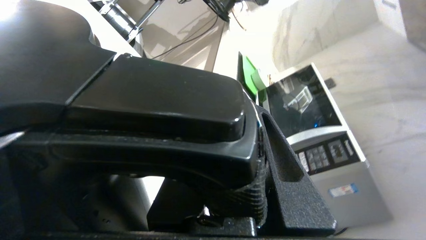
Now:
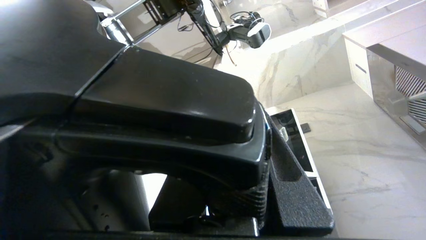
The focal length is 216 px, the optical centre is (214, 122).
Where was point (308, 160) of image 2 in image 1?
[336, 116]
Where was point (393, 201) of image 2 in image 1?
out of view
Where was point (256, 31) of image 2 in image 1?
out of view
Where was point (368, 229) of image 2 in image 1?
[411, 178]
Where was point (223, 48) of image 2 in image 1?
[229, 13]
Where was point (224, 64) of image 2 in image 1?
[232, 30]
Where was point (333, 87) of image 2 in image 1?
[357, 34]
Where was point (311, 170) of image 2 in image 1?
[339, 124]
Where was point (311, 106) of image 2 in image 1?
[334, 59]
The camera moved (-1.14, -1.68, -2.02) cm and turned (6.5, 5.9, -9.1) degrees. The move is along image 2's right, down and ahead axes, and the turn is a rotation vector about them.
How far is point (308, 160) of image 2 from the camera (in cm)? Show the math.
Same point in image 1: (336, 116)
Lens distortion: small
With the camera's turn undone = (336, 116) rotated by (-6.5, -5.9, 9.1) degrees = (307, 157)
Shift in y = 157 - 160 = -3 px, too small to triangulate
Depth ≈ 64.8 cm
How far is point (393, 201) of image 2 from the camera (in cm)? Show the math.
Same point in image 1: out of view, so can't triangulate
Depth ≈ 77.1 cm
